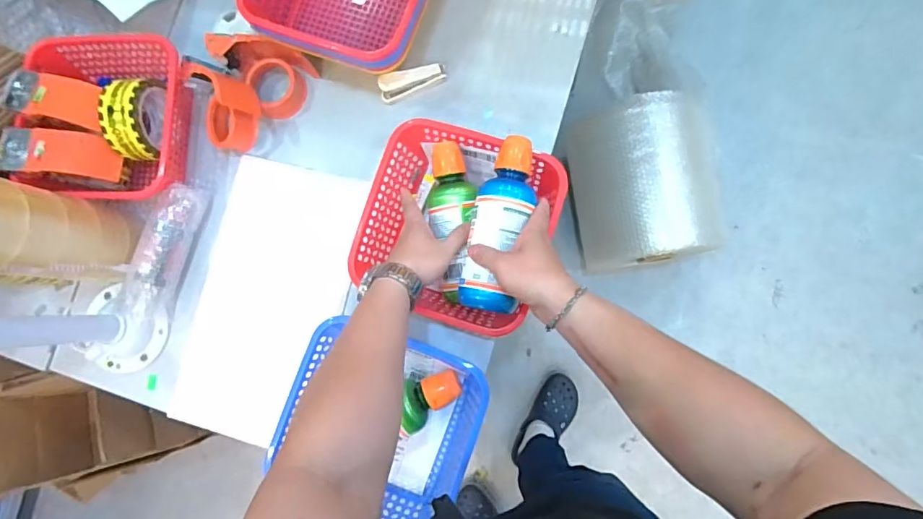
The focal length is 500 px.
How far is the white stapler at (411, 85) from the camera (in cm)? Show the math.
Edge pixels: (379, 90), (445, 70)
Actual span ≈ 9.2 cm
Apparent span = √((445 - 379)² + (90 - 70)²) = 69 px
Depth = focal length × actual span / apparent span = 500 × 9.2 / 69 = 66.7 cm
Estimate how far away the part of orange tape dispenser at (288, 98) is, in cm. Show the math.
Edge pixels: (246, 82), (306, 82)
Actual span ≈ 8.5 cm
Apparent span = 306 - 246 = 60 px
Depth = focal length × actual span / apparent span = 500 × 8.5 / 60 = 70.8 cm
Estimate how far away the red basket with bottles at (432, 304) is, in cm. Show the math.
Edge pixels: (487, 133), (426, 317)
Actual span ≈ 23.0 cm
Apparent span = √((487 - 426)² + (317 - 133)²) = 194 px
Depth = focal length × actual span / apparent span = 500 × 23.0 / 194 = 59.3 cm
